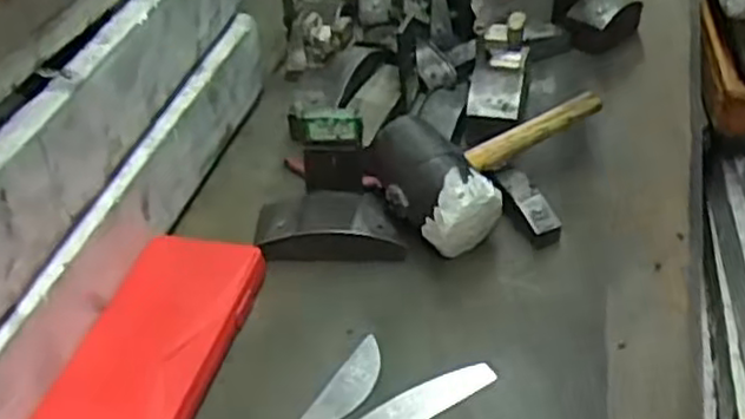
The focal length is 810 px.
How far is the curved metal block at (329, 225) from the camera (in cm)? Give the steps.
Opposite edges: (254, 241), (404, 241)
Physical size ≈ 12.9 cm
Size in pixels = 404 − 254 = 150 px
Depth = focal length × physical size / size in pixels = 810 × 12.9 / 150 = 69.7 cm
